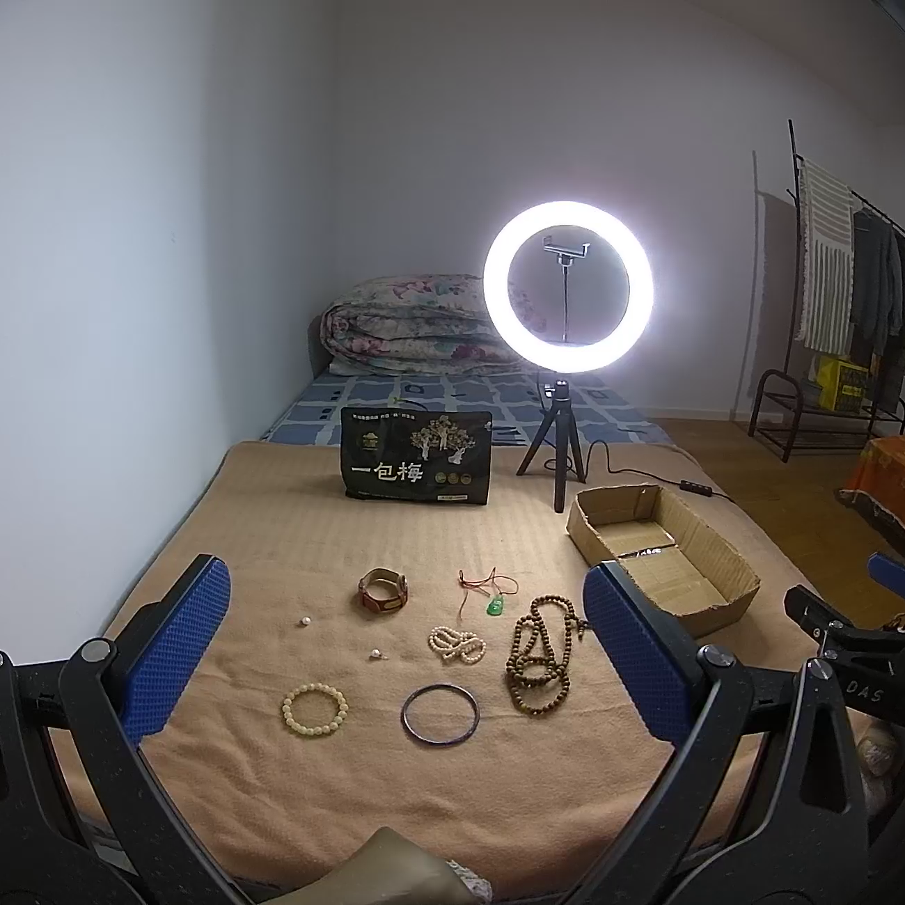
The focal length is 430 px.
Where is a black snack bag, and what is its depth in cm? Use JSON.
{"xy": [398, 454], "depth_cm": 66.3}
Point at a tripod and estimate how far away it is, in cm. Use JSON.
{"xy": [560, 413], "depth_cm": 65.0}
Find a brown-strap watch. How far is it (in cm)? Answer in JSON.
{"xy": [379, 604], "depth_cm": 45.1}
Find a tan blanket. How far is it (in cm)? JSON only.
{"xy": [301, 541], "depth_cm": 57.5}
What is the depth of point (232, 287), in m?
0.782
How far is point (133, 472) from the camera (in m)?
0.498
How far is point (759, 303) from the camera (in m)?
1.640
